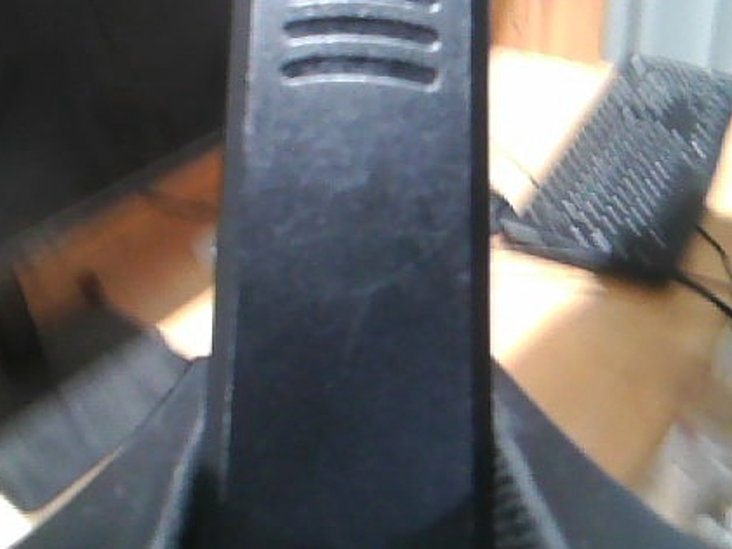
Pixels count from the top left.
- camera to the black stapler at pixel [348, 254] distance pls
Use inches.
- Around 3.9 in.
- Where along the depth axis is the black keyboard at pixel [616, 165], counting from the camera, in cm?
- Around 84.9 cm.
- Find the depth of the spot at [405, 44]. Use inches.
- Around 4.2 in.
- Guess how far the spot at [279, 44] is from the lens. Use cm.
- Around 10.4 cm.
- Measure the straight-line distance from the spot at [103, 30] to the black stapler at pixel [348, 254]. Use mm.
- Around 497 mm.
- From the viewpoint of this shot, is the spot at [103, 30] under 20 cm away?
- No.
